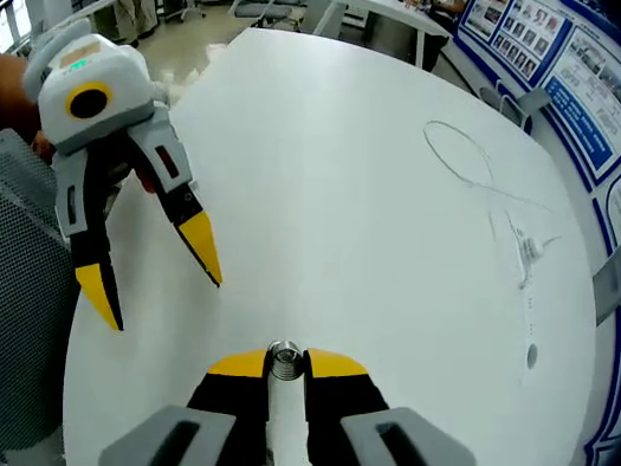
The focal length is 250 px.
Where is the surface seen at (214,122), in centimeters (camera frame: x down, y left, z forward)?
(-14.7, 12.4, 29.0)

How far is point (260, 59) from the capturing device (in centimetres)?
38.7

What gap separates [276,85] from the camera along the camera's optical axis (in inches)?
13.79

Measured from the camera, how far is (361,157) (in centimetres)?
30.7

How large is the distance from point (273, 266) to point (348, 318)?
83 mm

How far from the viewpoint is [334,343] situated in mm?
203

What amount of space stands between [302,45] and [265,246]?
0.489 metres

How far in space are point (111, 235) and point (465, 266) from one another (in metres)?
0.409

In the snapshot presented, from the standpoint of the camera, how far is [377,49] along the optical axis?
1.963 metres

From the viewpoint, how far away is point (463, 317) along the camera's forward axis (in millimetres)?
240

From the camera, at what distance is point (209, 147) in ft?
0.883

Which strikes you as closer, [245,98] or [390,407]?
[390,407]

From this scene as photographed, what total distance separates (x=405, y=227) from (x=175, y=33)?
3.437 m

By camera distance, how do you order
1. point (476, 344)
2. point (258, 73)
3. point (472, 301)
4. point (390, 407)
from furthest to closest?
point (258, 73), point (472, 301), point (476, 344), point (390, 407)

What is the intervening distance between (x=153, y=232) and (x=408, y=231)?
0.902 ft

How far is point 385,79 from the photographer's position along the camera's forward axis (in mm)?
438

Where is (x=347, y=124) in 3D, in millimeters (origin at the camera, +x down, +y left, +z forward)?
(-155, -55, 334)

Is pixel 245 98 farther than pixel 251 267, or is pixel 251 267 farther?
pixel 245 98

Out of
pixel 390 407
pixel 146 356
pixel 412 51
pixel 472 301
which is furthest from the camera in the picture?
pixel 412 51

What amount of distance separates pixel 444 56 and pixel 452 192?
438.6 cm

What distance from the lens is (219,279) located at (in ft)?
0.510

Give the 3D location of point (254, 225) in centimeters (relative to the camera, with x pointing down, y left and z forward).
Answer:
(-0.7, 5.4, 23.7)

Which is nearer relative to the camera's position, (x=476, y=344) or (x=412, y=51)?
(x=476, y=344)
